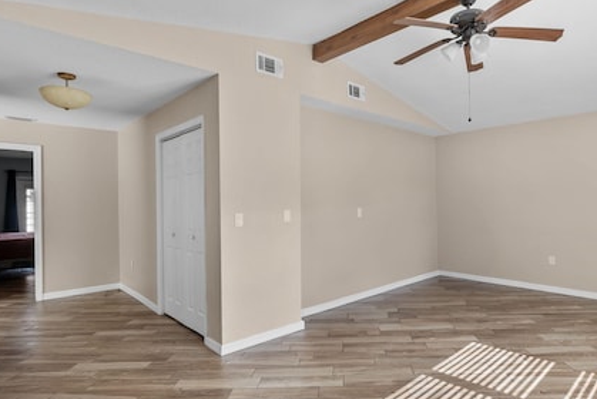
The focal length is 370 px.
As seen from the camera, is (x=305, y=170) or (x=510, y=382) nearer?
(x=510, y=382)

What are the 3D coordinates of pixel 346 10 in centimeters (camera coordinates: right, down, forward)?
(43, -157, 308)

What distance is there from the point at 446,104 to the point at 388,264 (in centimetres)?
237

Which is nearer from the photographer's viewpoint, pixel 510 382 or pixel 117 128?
pixel 510 382

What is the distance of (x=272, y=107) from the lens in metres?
3.61

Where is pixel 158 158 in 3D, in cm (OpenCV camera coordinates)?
(-154, -45, 446)

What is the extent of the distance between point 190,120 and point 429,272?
4.29 metres

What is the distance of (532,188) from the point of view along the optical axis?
4.86 meters

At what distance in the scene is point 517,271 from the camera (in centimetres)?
498

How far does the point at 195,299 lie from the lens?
3.81 m

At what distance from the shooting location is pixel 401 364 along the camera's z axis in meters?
2.78

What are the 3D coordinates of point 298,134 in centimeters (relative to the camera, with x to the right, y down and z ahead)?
(4, -65, 378)

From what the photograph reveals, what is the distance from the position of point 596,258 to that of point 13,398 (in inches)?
234

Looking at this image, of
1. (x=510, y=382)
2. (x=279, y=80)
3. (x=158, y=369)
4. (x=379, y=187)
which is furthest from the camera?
(x=379, y=187)

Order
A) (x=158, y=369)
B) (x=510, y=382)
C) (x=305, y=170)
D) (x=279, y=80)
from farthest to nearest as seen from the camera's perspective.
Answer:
(x=305, y=170) → (x=279, y=80) → (x=158, y=369) → (x=510, y=382)

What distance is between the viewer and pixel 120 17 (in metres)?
2.90

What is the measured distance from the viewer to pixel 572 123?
447 cm

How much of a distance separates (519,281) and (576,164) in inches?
71.1

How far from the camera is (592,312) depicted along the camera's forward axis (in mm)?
3689

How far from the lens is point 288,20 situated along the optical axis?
10.6 ft

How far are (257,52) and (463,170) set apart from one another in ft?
12.6

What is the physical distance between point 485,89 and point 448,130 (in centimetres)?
143

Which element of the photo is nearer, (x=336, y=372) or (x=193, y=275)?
(x=336, y=372)
